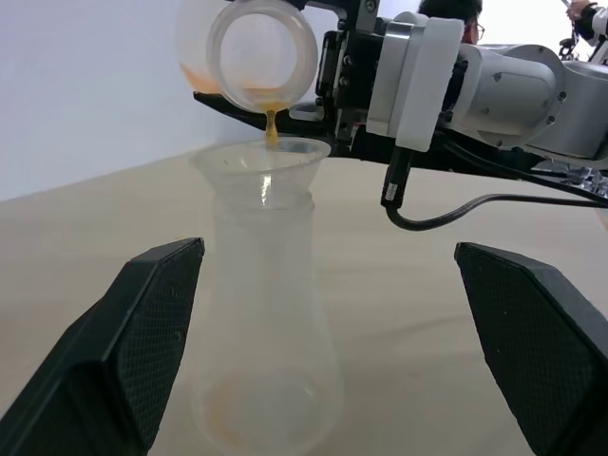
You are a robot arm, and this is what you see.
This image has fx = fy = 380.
So how far away from us is point <362, 44> in this picture, in cm? Roughly is fine. Leave out the unit. 17
Which object has the greater depth, point <532, 104> or point <137, 426>? point <532, 104>
What's the distance from my viewpoint to point <458, 255>, in cm? Roughly is fine. Leave out the unit. 11
Compute the depth of point <147, 256> in camera coordinates. In cm, please. Roughly is fine. Leave out the unit. 8
Between point <458, 255> and point <362, 44>, how far is it, in cm? Roughly is fine. Leave out the unit. 11
What's the distance from my viewpoint to point <144, 281>, in cm? Roughly is fine. Leave out the unit. 7
Point <137, 426> from point <536, 264>, distance, in cm? Roughly is fine. Leave out the unit. 8
